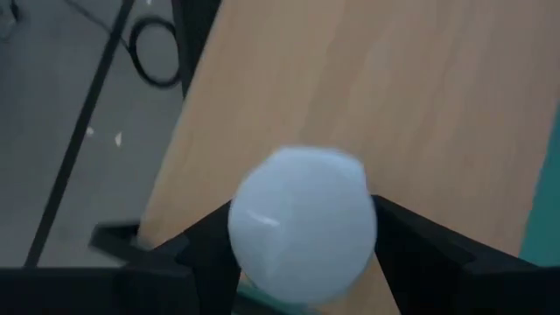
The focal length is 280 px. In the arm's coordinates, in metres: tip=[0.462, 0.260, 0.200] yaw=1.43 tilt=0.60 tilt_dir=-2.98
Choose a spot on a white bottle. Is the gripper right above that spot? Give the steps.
White bottle: pixel (301, 222)
Going straight down, the gripper lands at: (308, 209)
Gap right in the picture: about 0.002 m
Gap up in the picture: about -0.005 m
Picture right, in the arm's axes = (cos(yaw), sin(yaw)) = (cos(1.43), sin(1.43)) = (0.140, 0.990)
Picture up, in the arm's axes = (-sin(yaw), cos(yaw)) = (-0.990, 0.140)
Move = gap right * picture right + gap up * picture up = 0.002 * (0.140, 0.990) + (-0.005) * (-0.990, 0.140) = (0.005, 0.001) m
Target = tip + move = (0.462, 0.260) + (0.005, 0.001) = (0.467, 0.261) m
Distance to move = sqrt(0.005^2 + 0.001^2) = 0.005 m
Lined up (within 0.02 m)? 0.005 < 0.02, so yes
